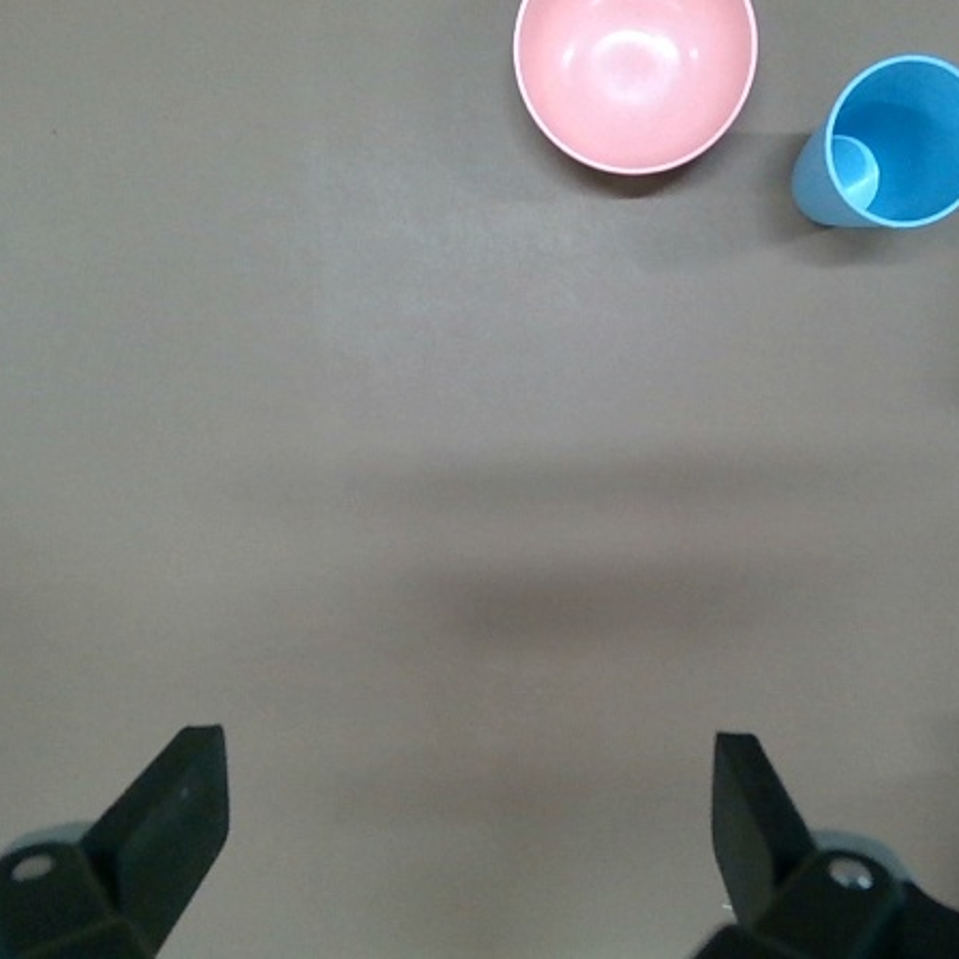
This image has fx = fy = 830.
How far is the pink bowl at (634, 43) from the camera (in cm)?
46.0
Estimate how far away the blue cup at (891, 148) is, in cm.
45.7
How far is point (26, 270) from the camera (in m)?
0.532
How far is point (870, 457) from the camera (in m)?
0.541
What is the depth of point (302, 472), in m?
0.547
